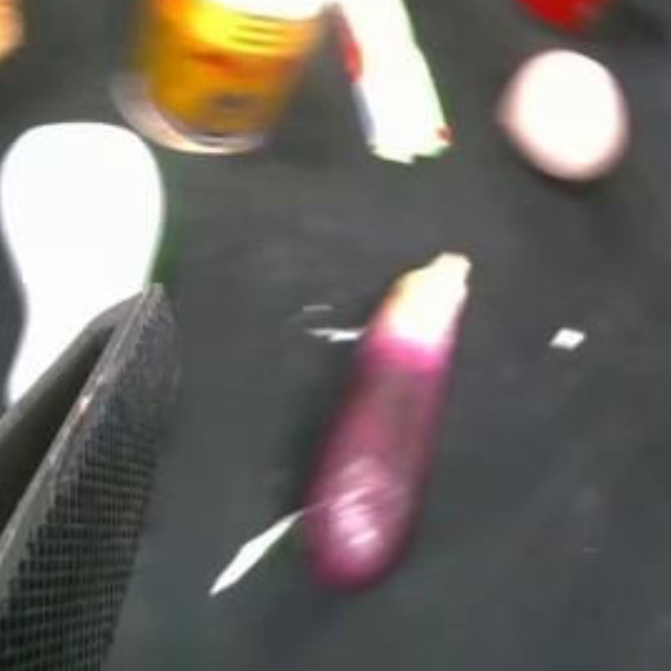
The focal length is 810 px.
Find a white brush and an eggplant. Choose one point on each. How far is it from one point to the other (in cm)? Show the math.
White brush: at (81, 204), depth ~ 30.4 cm
Eggplant: at (369, 471), depth ~ 29.9 cm
Difference across the image ~ 14.8 cm
Depth difference = 30.4 - 29.9 = 0.5 cm
Total distance = sqrt(difference across the image**2 + depth difference**2) = sqrt(14.8**2 + 0.5**2) = 14.8 cm
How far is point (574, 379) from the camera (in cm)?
41.7
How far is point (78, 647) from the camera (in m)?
0.087
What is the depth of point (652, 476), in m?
0.416
